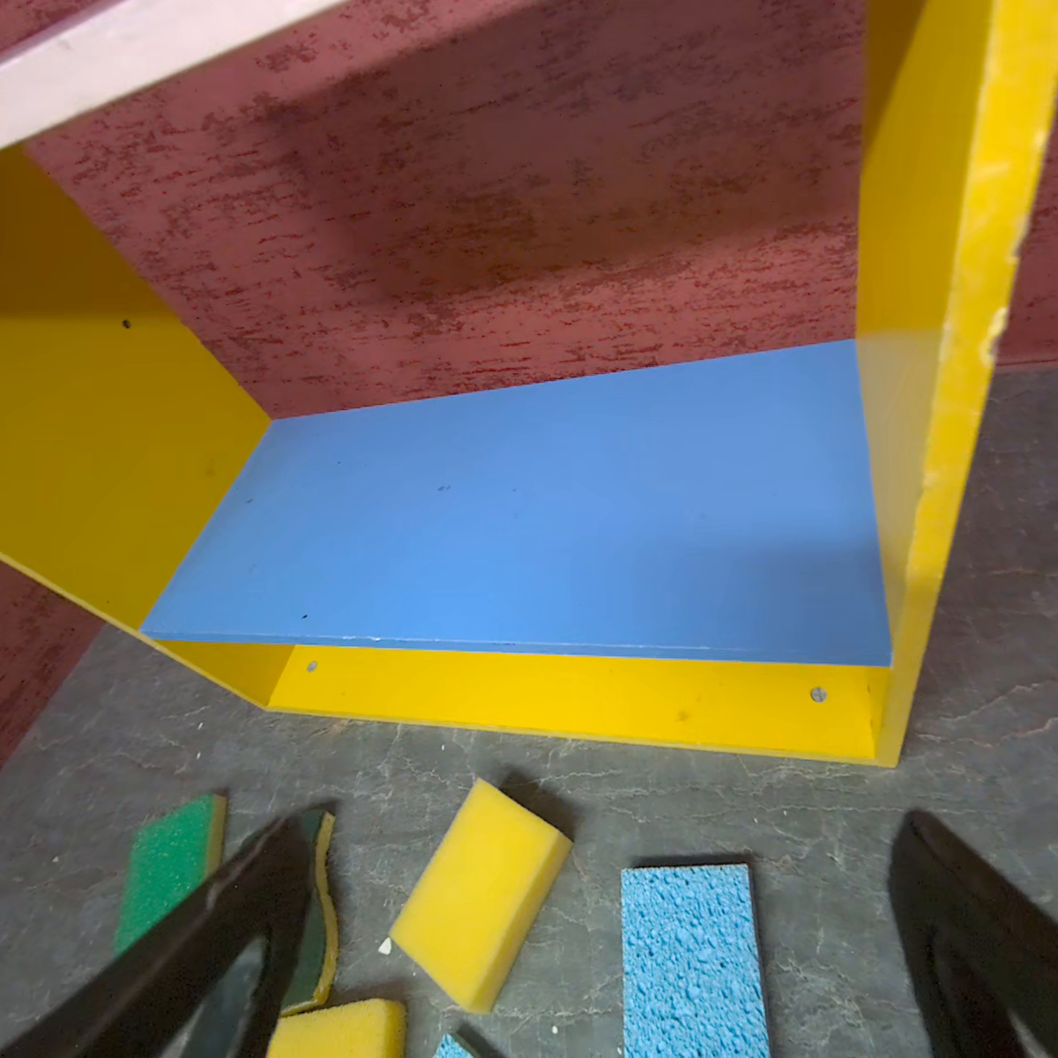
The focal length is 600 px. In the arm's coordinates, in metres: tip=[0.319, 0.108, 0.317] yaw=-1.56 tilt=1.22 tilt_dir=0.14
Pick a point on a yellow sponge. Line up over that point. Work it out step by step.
Yellow sponge: pixel (486, 883)
Where the gripper would land: (774, 1023)
Gap right in the picture ≈ -0.157 m
Gap up in the picture ≈ 0.063 m
Picture right, in the arm's axes = (cos(yaw), sin(yaw)) = (cos(-1.56), sin(-1.56)) = (0.011, -1.000)
Picture up, in the arm's axes = (-sin(yaw), cos(yaw)) = (1.000, 0.011)
Move = gap right · picture right + gap up · picture up = -0.157 · (0.011, -1.000) + 0.063 · (1.000, 0.011) = (0.061, 0.158) m
Goal = tip + move = (0.319, 0.108) + (0.061, 0.158) = (0.380, 0.266) m
Length of the move = √(0.061² + 0.158²) = 0.169 m
Lined up to begin with (within 0.02 m)? 0.169 ≥ 0.02, so no
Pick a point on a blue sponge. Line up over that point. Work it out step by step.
Blue sponge: pixel (691, 938)
Where the gripper would land: (774, 1023)
Gap right in the picture ≈ -0.037 m
Gap up in the picture ≈ 0.034 m
Picture right, in the arm's axes = (cos(yaw), sin(yaw)) = (cos(-1.56), sin(-1.56)) = (0.011, -1.000)
Picture up, in the arm's axes = (-sin(yaw), cos(yaw)) = (1.000, 0.011)
Move = gap right · picture right + gap up · picture up = -0.037 · (0.011, -1.000) + 0.034 · (1.000, 0.011) = (0.034, 0.037) m
Goal = tip + move = (0.319, 0.108) + (0.034, 0.037) = (0.353, 0.145) m
Length of the move = √(0.034² + 0.037²) = 0.050 m
Lined up to begin with (within 0.02 m)? 0.050 ≥ 0.02, so no
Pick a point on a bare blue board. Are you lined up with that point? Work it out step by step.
Bare blue board: pixel (632, 512)
Where the gripper would land: (774, 1023)
Gap right in the picture ≈ -0.026 m
Gap up in the picture ≈ 0.209 m
Picture right, in the arm's axes = (cos(yaw), sin(yaw)) = (cos(-1.56), sin(-1.56)) = (0.011, -1.000)
Picture up, in the arm's axes = (-sin(yaw), cos(yaw)) = (1.000, 0.011)
Move = gap right · picture right + gap up · picture up = -0.026 · (0.011, -1.000) + 0.209 · (1.000, 0.011) = (0.209, 0.028) m
Goal = tip + move = (0.319, 0.108) + (0.209, 0.028) = (0.528, 0.136) m
Length of the move = √(0.209² + 0.028²) = 0.211 m
Lined up (within 0.02 m)? 0.211 ≥ 0.02, so no
